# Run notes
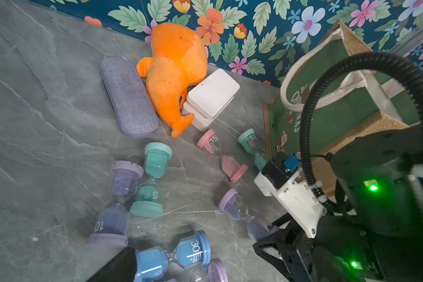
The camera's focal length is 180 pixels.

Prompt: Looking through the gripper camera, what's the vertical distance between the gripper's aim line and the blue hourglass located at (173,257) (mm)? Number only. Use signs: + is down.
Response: 140

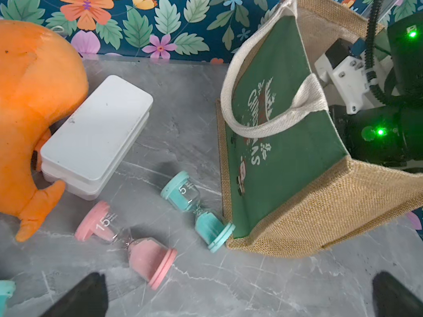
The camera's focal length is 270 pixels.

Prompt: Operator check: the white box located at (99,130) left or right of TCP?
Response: left

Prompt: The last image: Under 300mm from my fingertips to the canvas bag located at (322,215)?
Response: yes

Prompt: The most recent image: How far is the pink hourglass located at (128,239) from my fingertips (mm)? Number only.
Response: 275

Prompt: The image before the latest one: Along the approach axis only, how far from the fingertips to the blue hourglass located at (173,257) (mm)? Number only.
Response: 97

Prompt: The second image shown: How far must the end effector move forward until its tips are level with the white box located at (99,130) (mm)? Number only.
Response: 224

